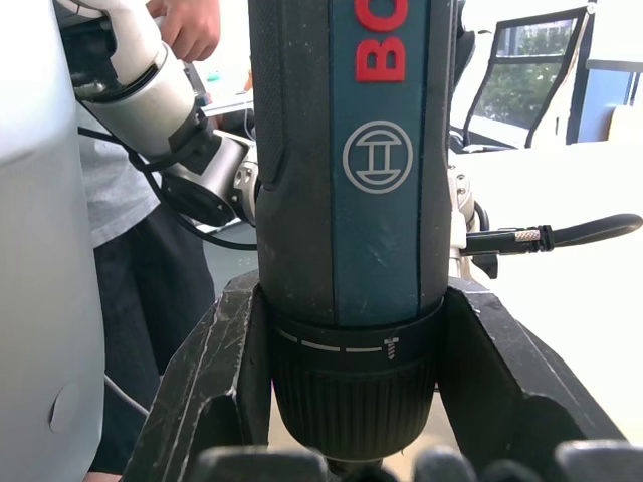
### distance camera the surface at x=542, y=292
1) 51 cm
2) 30 cm
2

### depth from camera for the surface at x=293, y=178
1) 7 cm
2) 2 cm
3) 3 cm
4) 4 cm
1

### Now determine: the surface at x=119, y=140 or the surface at x=282, y=15, which is farther from the camera?
1) the surface at x=282, y=15
2) the surface at x=119, y=140
2

